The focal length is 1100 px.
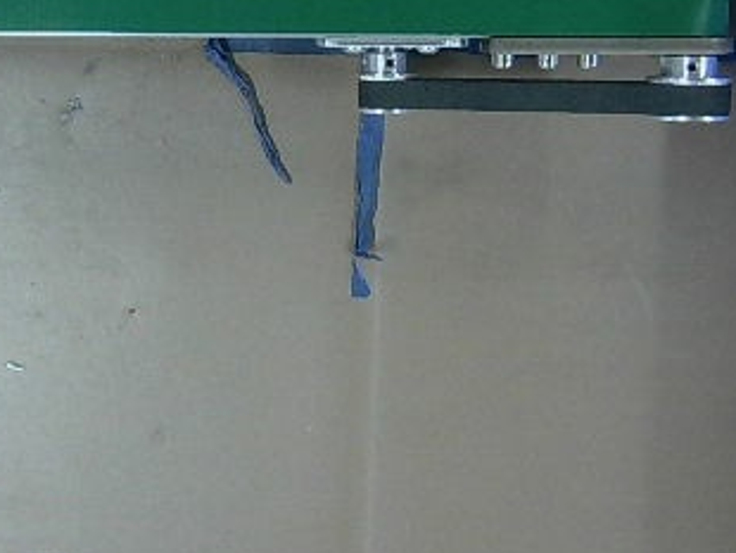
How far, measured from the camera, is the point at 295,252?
0.442 meters

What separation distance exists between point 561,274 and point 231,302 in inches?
5.24

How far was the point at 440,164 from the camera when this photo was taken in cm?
43.6

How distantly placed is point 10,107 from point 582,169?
22.7cm

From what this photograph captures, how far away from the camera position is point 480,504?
1.537 ft

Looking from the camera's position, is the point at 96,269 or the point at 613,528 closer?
the point at 96,269

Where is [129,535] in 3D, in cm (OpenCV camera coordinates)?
(-9.9, 10.7, 46.6)

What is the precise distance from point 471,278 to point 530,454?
0.256ft

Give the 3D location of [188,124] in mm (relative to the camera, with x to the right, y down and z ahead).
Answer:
(-70, -60, 429)

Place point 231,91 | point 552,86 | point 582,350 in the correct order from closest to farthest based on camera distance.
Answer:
point 552,86 → point 231,91 → point 582,350

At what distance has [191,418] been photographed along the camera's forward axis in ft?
1.495

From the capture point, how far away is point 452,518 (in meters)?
0.469

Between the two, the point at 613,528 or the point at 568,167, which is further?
the point at 613,528

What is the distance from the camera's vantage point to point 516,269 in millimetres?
447

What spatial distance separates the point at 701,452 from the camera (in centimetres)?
46.7

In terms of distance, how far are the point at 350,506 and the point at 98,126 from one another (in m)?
0.187

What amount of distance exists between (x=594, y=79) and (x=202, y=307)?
0.585 feet

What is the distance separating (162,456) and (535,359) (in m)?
0.158

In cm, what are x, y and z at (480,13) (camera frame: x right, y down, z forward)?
(3.7, -8.5, 35.4)

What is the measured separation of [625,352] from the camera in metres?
0.457

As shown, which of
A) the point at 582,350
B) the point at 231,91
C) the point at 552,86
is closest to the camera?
the point at 552,86

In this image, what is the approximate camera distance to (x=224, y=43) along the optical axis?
1.384ft

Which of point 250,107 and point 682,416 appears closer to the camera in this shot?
point 250,107
